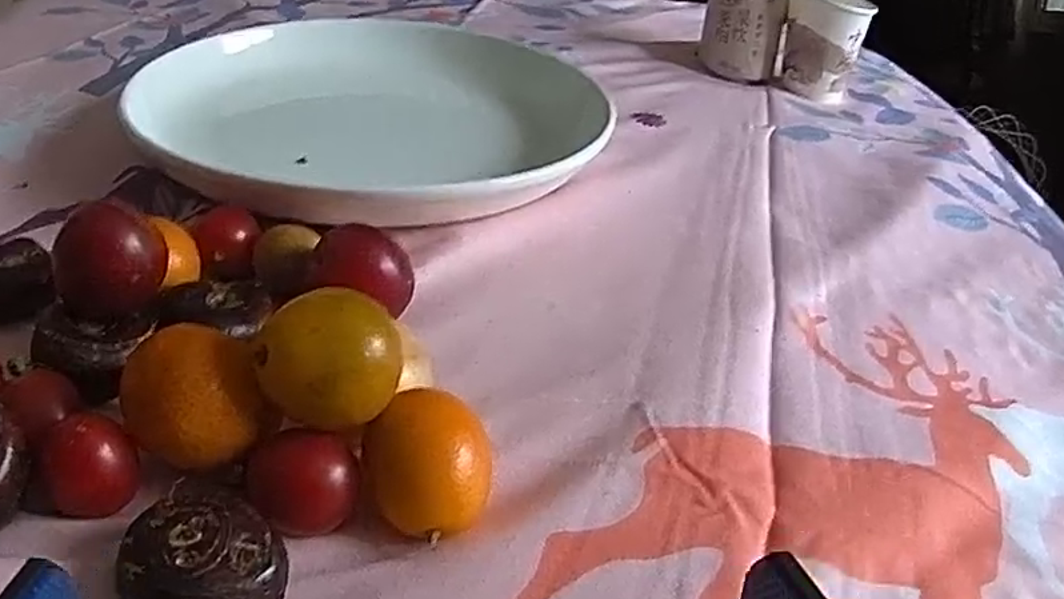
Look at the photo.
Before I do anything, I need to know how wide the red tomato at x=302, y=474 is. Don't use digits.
Three centimetres
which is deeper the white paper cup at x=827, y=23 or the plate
The white paper cup
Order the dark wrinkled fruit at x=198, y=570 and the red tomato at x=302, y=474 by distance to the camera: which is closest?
The dark wrinkled fruit
